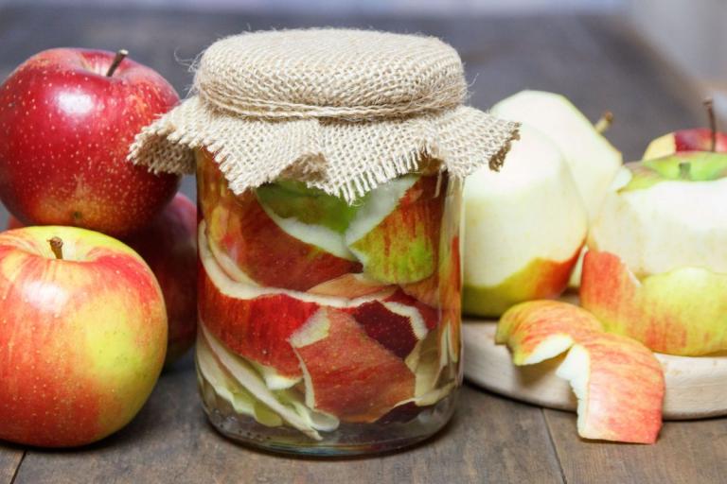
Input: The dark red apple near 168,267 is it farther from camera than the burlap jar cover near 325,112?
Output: yes
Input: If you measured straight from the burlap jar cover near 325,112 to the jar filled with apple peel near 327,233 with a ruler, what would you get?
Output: Estimated: 41 mm.
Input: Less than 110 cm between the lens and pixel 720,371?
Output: yes
